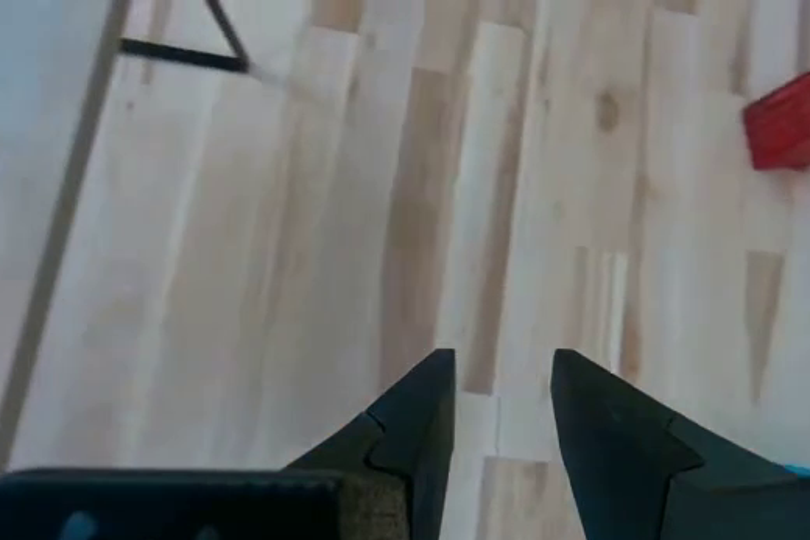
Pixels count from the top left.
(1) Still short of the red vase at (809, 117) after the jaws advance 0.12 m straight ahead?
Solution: Yes.
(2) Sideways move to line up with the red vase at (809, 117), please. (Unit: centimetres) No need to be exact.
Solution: Maybe 23 cm to the right.
